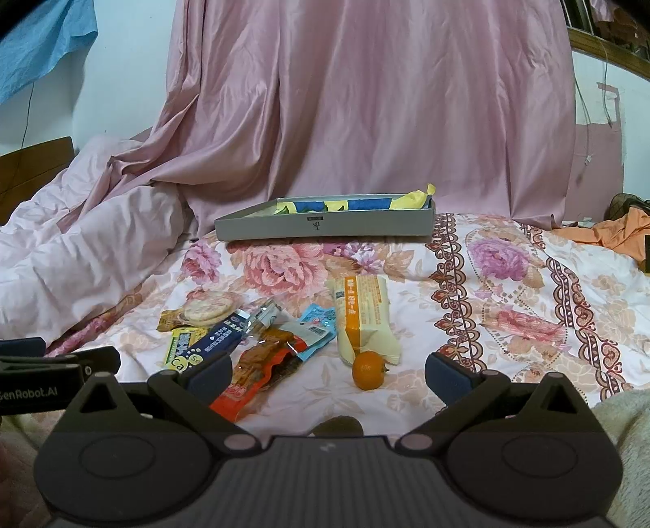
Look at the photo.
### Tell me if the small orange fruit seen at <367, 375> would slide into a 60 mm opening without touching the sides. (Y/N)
Y.

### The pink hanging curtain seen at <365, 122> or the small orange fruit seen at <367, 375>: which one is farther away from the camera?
Ranking the pink hanging curtain seen at <365, 122> and the small orange fruit seen at <367, 375> by depth, the farther comes out as the pink hanging curtain.

